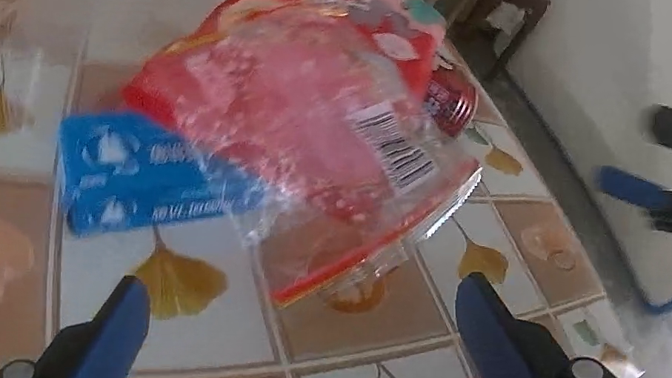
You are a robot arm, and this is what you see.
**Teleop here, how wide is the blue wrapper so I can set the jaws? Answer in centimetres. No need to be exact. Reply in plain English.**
I'd put it at 5 cm.

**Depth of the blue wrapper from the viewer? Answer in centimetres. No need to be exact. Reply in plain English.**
About 18 cm from the camera.

